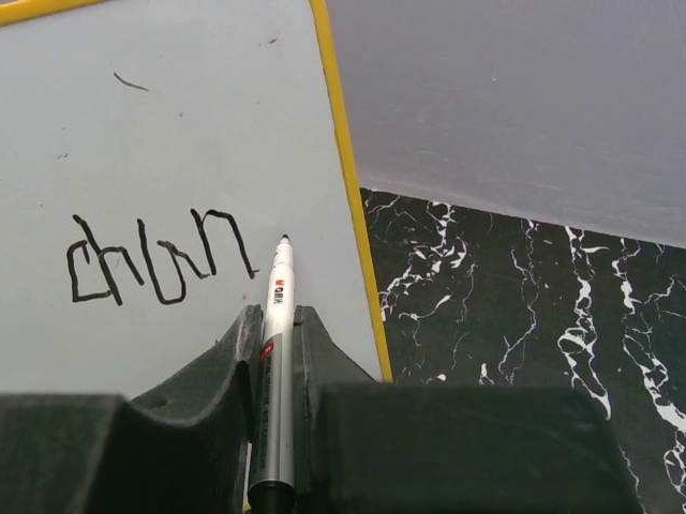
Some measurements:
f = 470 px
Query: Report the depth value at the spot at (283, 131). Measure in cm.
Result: 19.5 centimetres
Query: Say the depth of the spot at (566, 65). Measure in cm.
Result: 37.9 centimetres
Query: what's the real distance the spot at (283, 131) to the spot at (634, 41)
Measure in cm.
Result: 30.2 centimetres
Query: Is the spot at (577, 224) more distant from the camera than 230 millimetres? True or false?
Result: True
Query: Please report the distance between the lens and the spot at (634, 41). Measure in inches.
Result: 13.9 inches
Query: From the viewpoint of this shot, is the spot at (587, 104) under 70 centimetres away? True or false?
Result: True
